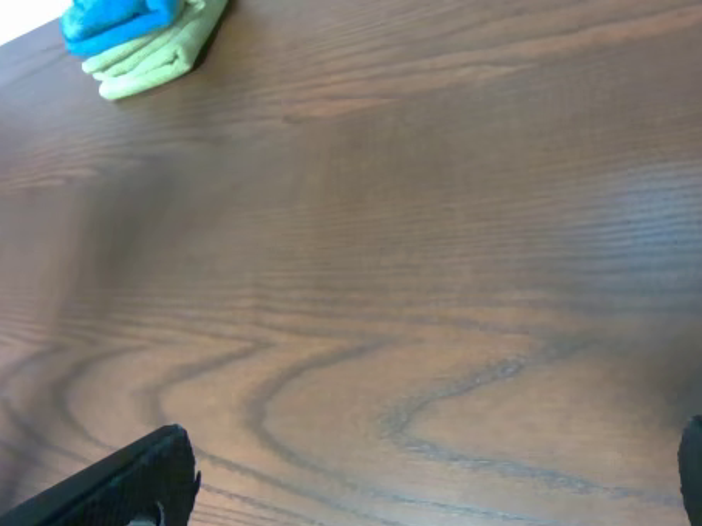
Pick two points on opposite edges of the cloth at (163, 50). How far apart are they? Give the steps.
Real size ~ 4.7 cm
Opposite edges: (153, 32), (178, 75)
Size in the image = sqrt((178 - 153)**2 + (75 - 32)**2) = 50 px
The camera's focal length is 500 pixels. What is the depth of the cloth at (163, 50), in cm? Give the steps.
Depth = focal length * real size / size in the image = 500 * 4.7 / 50 = 47.0 cm
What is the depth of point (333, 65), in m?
0.406
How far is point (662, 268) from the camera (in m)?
0.232
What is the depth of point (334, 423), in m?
0.274
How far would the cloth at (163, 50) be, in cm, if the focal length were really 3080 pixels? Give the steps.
Depth = focal length * real size / size in the image = 3080 * 4.7 / 50 = 289.5 cm
